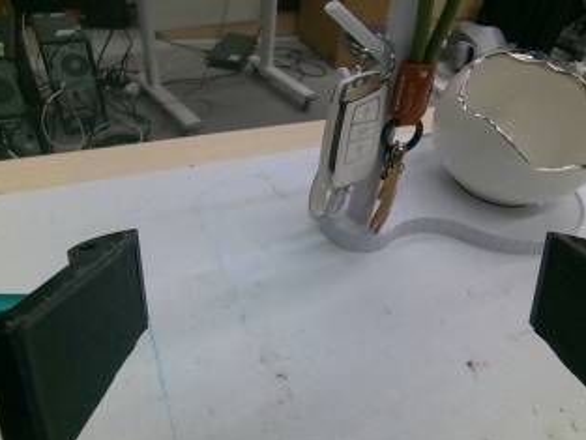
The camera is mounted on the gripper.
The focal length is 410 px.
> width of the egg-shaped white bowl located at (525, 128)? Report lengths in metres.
approx. 0.126 m
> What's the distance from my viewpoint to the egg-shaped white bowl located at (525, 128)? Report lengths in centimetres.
approx. 36.7 cm
